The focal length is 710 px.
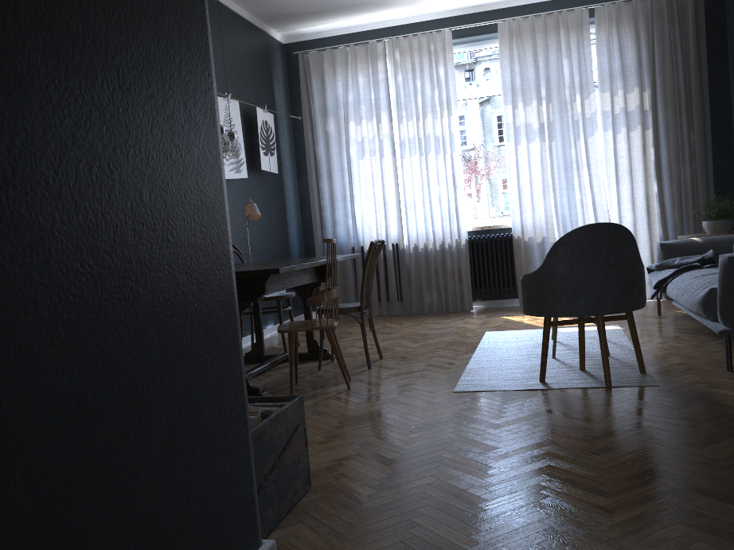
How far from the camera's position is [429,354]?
482cm

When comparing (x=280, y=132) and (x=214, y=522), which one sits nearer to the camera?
(x=214, y=522)

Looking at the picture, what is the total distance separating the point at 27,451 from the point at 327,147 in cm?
642

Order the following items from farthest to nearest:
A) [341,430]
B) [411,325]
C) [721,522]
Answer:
[411,325]
[341,430]
[721,522]

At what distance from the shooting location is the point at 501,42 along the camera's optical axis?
22.3 ft

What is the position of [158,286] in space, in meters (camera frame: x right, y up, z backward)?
(-0.43, -0.02, -1.44)

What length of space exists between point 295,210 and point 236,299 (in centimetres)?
577

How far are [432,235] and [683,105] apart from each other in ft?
8.47

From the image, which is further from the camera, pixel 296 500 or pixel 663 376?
pixel 663 376

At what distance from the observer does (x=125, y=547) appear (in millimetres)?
1273

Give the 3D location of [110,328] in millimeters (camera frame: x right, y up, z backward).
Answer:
(-463, -96, -1277)

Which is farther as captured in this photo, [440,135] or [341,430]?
[440,135]

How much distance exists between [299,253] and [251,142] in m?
1.47

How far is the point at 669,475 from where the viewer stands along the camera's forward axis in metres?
2.25

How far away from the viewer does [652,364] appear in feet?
12.8

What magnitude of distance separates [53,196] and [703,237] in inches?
209

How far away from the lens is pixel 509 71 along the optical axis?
678 cm

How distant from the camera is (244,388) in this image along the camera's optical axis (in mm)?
1801

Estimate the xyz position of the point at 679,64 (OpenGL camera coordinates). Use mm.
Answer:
(2829, 1903, -6376)

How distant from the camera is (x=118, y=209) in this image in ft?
4.35

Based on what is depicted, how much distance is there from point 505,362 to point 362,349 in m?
1.32

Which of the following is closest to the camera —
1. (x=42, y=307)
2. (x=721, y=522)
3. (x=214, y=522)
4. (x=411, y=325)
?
(x=42, y=307)

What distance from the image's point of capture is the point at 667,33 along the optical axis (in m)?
6.37
